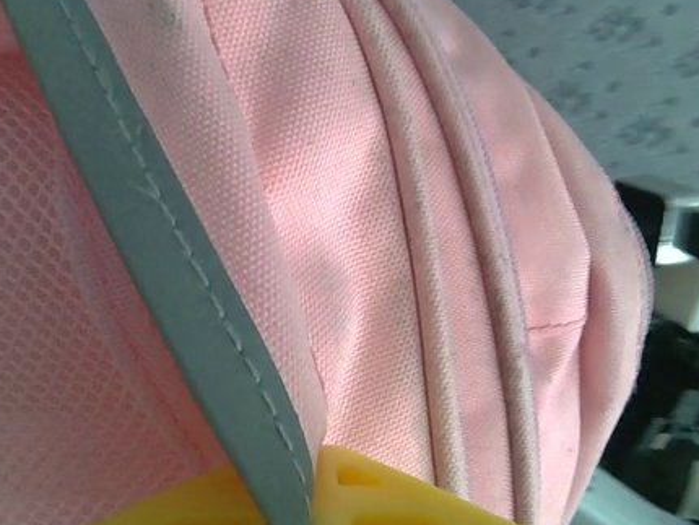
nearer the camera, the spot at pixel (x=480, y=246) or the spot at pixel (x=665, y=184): the spot at pixel (x=480, y=246)
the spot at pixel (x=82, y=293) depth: 8.9 centimetres
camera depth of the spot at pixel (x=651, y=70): 64.9 centimetres
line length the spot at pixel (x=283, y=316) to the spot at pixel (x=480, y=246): 5.6 centimetres
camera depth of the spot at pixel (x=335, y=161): 10.6 centimetres
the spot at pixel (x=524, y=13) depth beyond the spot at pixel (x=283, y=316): 58.7 centimetres
